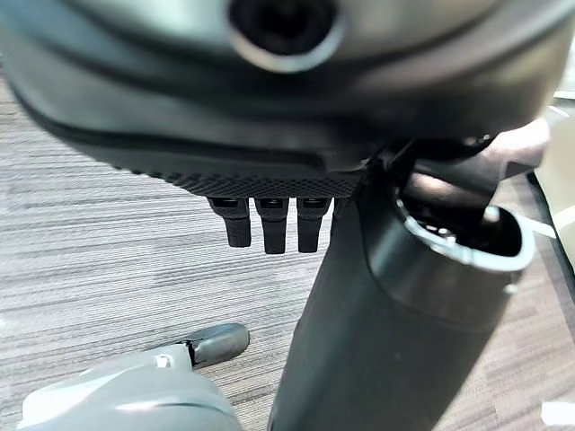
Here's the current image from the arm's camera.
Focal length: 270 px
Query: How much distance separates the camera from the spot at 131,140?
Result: Close to 0.057 meters.
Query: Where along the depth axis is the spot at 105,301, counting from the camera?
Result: I'd say 0.522 meters.
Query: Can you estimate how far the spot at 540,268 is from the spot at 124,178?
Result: Somewhere around 1.252 meters.
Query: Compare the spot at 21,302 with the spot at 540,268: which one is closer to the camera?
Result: The nearer one is the spot at 21,302.
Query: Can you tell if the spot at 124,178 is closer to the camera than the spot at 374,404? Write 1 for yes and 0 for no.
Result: 0
